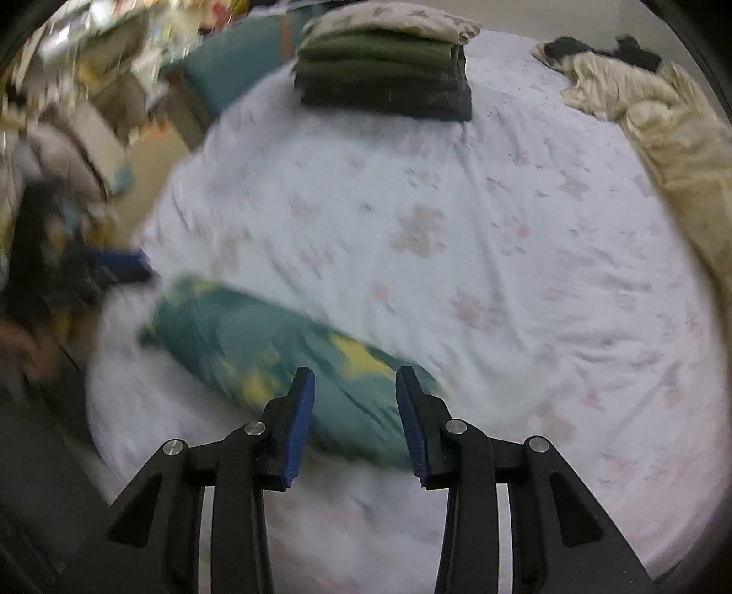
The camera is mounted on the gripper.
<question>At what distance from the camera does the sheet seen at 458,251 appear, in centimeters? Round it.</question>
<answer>Its depth is about 29 cm.</answer>
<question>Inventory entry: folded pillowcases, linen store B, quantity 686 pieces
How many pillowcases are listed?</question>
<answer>The entry lists 686 pieces.</answer>
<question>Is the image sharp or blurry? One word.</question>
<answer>Blurry</answer>
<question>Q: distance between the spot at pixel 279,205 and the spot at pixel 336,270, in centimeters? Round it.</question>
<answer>That's roughly 14 cm.</answer>
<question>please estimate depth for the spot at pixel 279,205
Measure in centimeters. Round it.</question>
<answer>The camera is 36 cm from the spot at pixel 279,205.</answer>
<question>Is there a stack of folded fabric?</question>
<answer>Yes, a stack of folded fabric sits at the far end of the bed.</answer>
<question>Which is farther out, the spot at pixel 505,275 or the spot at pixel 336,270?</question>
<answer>The spot at pixel 336,270 is the farther one.</answer>
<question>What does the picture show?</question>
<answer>A two-fingered gripper is over a bed with a pale patterned sheet, a green and yellow fabric item in front of it and a stack of folded fabric farther back.</answer>
